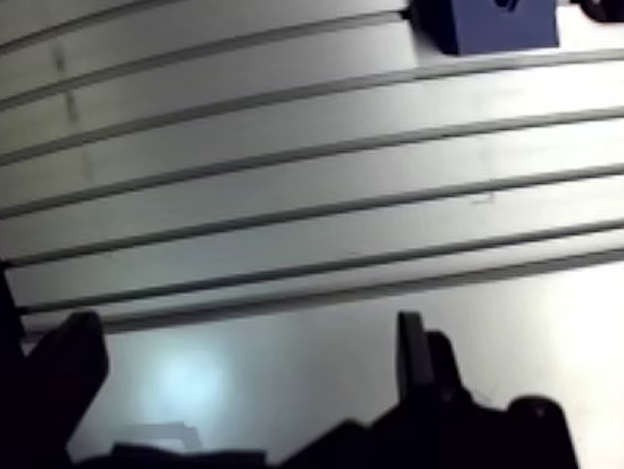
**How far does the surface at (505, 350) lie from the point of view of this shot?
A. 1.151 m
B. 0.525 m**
B

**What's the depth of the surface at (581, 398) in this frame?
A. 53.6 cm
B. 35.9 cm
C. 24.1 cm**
A

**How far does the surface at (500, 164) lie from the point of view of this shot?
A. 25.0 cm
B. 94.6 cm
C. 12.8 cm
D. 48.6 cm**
D

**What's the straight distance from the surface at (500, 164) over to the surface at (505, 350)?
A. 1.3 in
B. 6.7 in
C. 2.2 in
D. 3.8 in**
B

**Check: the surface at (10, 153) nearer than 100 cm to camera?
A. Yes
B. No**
A

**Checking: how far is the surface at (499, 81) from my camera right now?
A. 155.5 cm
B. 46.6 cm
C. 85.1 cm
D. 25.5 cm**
B

